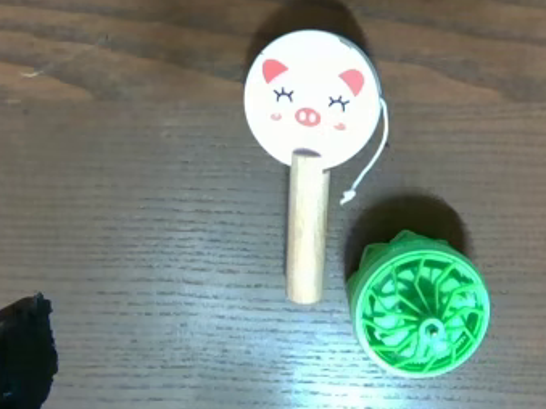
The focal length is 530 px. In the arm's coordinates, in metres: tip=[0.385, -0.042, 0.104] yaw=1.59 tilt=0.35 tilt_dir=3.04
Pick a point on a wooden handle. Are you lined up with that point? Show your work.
Wooden handle: at (311, 181)
Going straight down, the gripper lands at: (280, 196)
Error right in the image ≈ 0.011 m
Error up in the image ≈ 0.010 m
Image right, in the arm's axes = (cos(yaw), sin(yaw)) = (cos(1.59), sin(1.59)) = (-0.019, 1.000)
Image up, in the arm's axes = (-sin(yaw), cos(yaw)) = (-1.000, -0.019)
Move = error right × image right + error up × image up = 0.011 × (-0.019, 1.000) + 0.010 × (-1.000, -0.019) = (-0.010, 0.011) m
New position = tip + move = (0.385, -0.042) + (-0.010, 0.011) = (0.375, -0.031) m
Distance to move = √((-0.010)² + 0.011²) = 0.015 m
Lined up (within 0.02 m)? 0.015 < 0.02, so yes
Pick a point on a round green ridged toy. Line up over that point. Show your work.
Round green ridged toy: at (417, 293)
Going straight down, the gripper lands at: (280, 196)
Error right in the image ≈ 0.049 m
Error up in the image ≈ -0.031 m
Image right, in the arm's axes = (cos(yaw), sin(yaw)) = (cos(1.59), sin(1.59)) = (-0.019, 1.000)
Image up, in the arm's axes = (-sin(yaw), cos(yaw)) = (-1.000, -0.019)
Move = error right × image right + error up × image up = 0.049 × (-0.019, 1.000) + (-0.031) × (-1.000, -0.019) = (0.030, 0.050) m
New position = tip + move = (0.385, -0.042) + (0.030, 0.050) = (0.415, 0.008) m
Distance to move = √(0.030² + 0.050²) = 0.058 m
Lined up before the move (within 0.02 m)? 0.058 ≥ 0.02, so no
